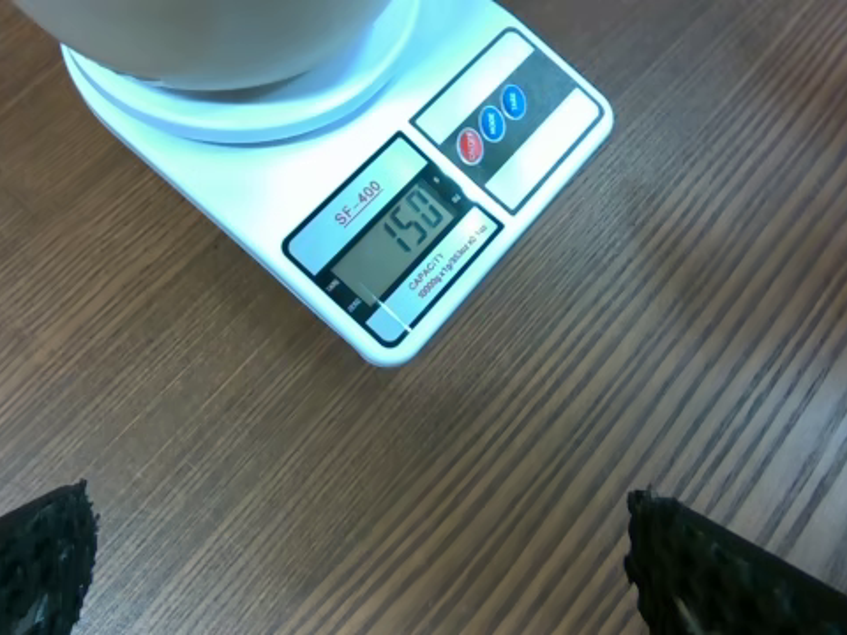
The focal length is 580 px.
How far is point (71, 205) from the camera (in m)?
0.228
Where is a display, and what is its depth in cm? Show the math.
Location: (410, 226)
Edges: (373, 222), (415, 260)
Size in pixels = √((415 - 373)² + (260 - 222)²) = 57 px
Real size ≈ 2.1 cm
Distance = focal length × real size / size in pixels = 580 × 2.1 / 57 = 21.4 cm
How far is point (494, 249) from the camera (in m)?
0.218
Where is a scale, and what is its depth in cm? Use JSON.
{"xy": [378, 168], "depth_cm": 21.7}
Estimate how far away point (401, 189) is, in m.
0.217
